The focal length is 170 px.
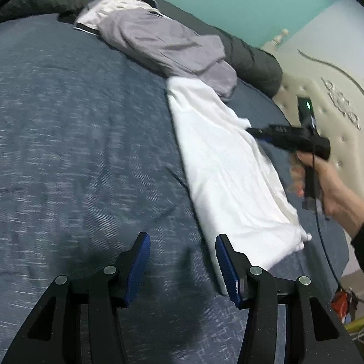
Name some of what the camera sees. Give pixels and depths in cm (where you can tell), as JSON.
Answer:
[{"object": "bed", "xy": [56, 125], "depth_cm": 13.2}, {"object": "cream padded headboard", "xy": [350, 125]}, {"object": "white garment", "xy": [226, 167], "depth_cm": 24.3}]

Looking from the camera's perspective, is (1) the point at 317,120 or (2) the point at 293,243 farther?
(1) the point at 317,120

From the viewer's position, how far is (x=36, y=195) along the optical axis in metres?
0.10

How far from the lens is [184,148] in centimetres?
21.6

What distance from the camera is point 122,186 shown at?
150 millimetres

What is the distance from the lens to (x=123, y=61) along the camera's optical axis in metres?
0.27

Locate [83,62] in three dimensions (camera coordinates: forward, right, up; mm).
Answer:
(202, -167, 206)

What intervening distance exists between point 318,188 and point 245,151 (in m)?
0.16

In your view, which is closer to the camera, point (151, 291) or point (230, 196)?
point (151, 291)

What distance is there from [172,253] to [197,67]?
1.318 feet

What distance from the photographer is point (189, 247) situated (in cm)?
16.5

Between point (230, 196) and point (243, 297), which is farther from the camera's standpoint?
point (230, 196)

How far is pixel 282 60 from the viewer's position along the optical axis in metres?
0.77

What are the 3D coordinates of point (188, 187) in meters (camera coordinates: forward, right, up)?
(0.200, 0.008, -0.006)

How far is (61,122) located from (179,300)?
0.21 metres

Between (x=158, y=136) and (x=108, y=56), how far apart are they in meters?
0.23

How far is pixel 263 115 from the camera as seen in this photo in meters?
0.62

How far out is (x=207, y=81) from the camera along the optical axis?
387mm
